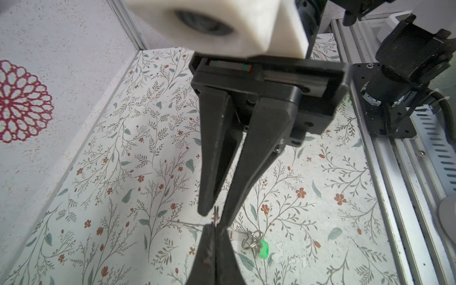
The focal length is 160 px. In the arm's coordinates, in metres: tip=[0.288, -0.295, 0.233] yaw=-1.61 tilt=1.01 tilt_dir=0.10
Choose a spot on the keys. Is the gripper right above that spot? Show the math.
Keys: at (252, 240)
Going straight down, the gripper lands at: (240, 238)
Gap right in the image ≈ 0.020 m
Gap up in the image ≈ -0.003 m
Image right, in the arm's axes = (cos(yaw), sin(yaw)) = (cos(-1.61), sin(-1.61)) = (-0.039, -0.999)
Image up, in the arm's axes = (-sin(yaw), cos(yaw)) = (0.999, -0.039)
Move = gap right × image right + gap up × image up = 0.020 × (-0.039, -0.999) + (-0.003) × (0.999, -0.039) = (-0.004, -0.020) m
Goal = tip + move = (0.288, -0.295) + (-0.004, -0.020) = (0.284, -0.315) m
Length of the move = √((-0.004)² + (-0.020)²) = 0.02040 m
Lined up (within 0.02 m)? 0.02040 ≥ 0.02, so no
